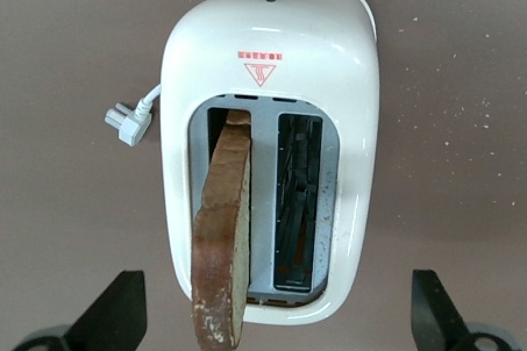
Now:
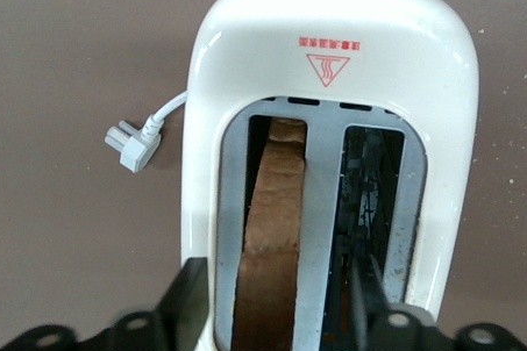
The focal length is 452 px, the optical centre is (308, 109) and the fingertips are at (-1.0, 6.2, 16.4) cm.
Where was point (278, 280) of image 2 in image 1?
[221, 225]
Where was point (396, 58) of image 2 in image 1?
[310, 65]
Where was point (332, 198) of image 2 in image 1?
[273, 166]
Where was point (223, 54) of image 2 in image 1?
[183, 65]
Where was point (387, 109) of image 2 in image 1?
[307, 101]
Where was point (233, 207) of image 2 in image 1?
[201, 175]
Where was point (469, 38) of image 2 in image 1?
[369, 45]
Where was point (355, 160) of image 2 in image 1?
[301, 135]
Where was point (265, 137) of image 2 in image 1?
[223, 122]
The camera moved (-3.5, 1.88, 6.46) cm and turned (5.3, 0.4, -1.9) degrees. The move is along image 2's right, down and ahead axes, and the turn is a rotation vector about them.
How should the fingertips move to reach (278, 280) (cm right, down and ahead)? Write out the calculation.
In image 1: (221, 225)
Lens distortion: small
Without the rotation = (221, 225) rotated by (-5.3, -0.4, 1.9) degrees = (211, 268)
Parallax in x = 211 − 278 = -67 px
Pixels from centre = 211 − 308 = -97 px
Depth = (focal length × move right − pixels from centre × move ahead) ÷ parallax = (452 × (-3.5) − (-97) × 6.46) ÷ (-67) = (-1582 − (-626.62)) ÷ (-67) = -955.38 ÷ (-67) = 14.3 cm
Right of the camera = (x − centre x) × depth ÷ focal length = (278 − 308) × 14.3 ÷ 452 = -0.9 cm
Down from the camera = (y − centre y) × depth ÷ focal length = (280 − 109) × 14.3 ÷ 452 = 5.4 cm
From the fingertips = (right, down, depth) − fingertips = (-0.9, 5.4, 14.3) − (-1.0, 6.2, 16.4) = (0.1, -0.8, -2.1) cm
Would closing now pinch that exact spot? maybe
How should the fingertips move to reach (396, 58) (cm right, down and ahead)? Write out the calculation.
In image 1: (310, 65)
Lens distortion: small
Without the rotation = (310, 65) rotated by (-5.3, -0.4, 1.9) degrees = (308, 107)
Parallax in x = 308 − 396 = -88 px
Pixels from centre = 308 − 308 = 0 px
Depth = (focal length × move right − pixels from centre × move ahead) ÷ parallax = (452 × (-3.5) − 0 × 6.46) ÷ (-88) = (-1582 − 0) ÷ (-88) = -1582 ÷ (-88) = 18.0 cm
Right of the camera = (x − centre x) × depth ÷ focal length = (396 − 308) × 18.0 ÷ 452 = 3.5 cm
Down from the camera = (y − centre y) × depth ÷ focal length = (58 − 109) × 18.0 ÷ 452 = -2.0 cm
From the fingertips = (right, down, depth) − fingertips = (3.5, -2.0, 18.0) − (-1.0, 6.2, 16.4) = (4.5, -8.2, 1.6) cm
Would closing now pinch that exact spot? no
